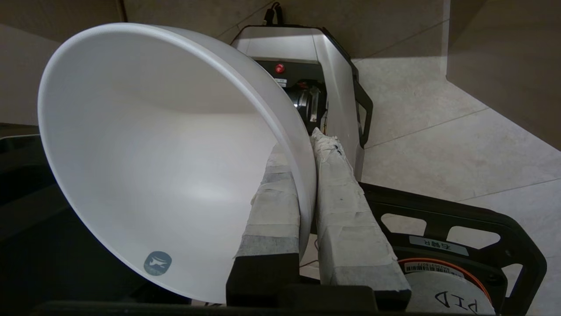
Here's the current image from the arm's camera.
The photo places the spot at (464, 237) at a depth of 123 cm.
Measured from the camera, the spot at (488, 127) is 103 cm away.
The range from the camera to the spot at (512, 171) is 107 cm.
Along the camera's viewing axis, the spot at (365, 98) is 91 cm out.
